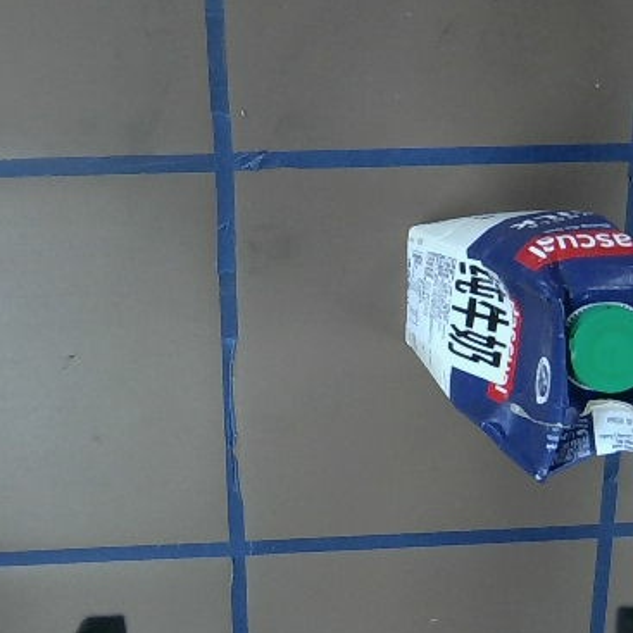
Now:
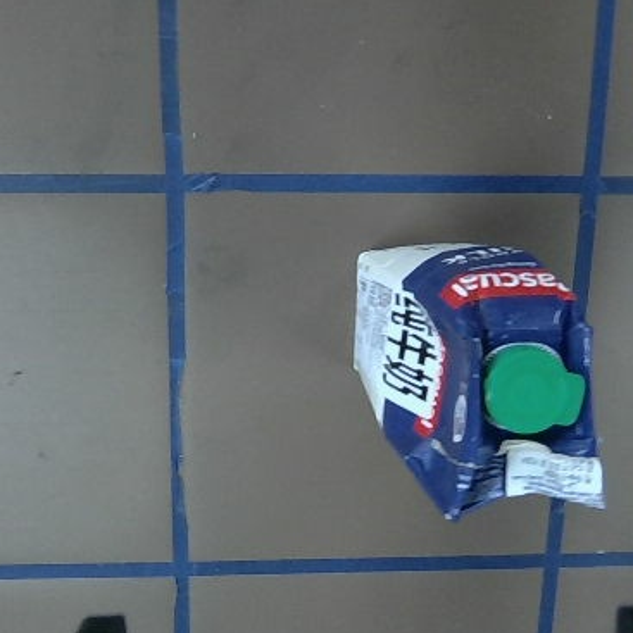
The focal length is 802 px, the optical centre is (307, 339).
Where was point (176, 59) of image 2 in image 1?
[224, 36]
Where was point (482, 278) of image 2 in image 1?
[558, 240]
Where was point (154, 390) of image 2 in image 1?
[207, 371]
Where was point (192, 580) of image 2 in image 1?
[248, 559]
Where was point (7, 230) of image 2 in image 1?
[59, 214]
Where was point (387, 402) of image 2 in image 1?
[454, 371]
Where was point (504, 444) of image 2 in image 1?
[588, 404]
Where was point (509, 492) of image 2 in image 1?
[599, 451]
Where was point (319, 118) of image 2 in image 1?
[368, 91]
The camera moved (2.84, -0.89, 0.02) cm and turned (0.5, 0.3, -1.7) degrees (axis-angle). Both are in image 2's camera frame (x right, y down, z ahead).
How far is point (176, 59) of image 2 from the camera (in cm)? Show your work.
In image 1: (224, 36)
Lens distortion: small
Corrected for the turn = (224, 36) rotated by (-0.5, -0.3, 1.7) degrees = (229, 41)
Disparity in x = 229 - 176 = 53 px
Pixels from centre = 229 - 307 = -78 px
Depth = (focal length * move right - pixels from centre * move ahead) / disparity = (802 * 2.84 - (-78) * 0.02) / 53 = (2277.68 - (-1.56)) / 53 = 2279.24 / 53 = 43.0 cm
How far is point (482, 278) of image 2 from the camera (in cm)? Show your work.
In image 1: (558, 240)
Lens distortion: small
Corrected for the turn = (558, 240) rotated by (-0.5, -0.3, 1.7) degrees = (556, 255)
Disparity in x = 556 - 482 = 74 px
Pixels from centre = 556 - 307 = 249 px
Depth = (focal length * move right - pixels from centre * move ahead) / disparity = (802 * 2.84 - 249 * 0.02) / 74 = (2277.68 - 4.98) / 74 = 2272.7 / 74 = 30.7 cm
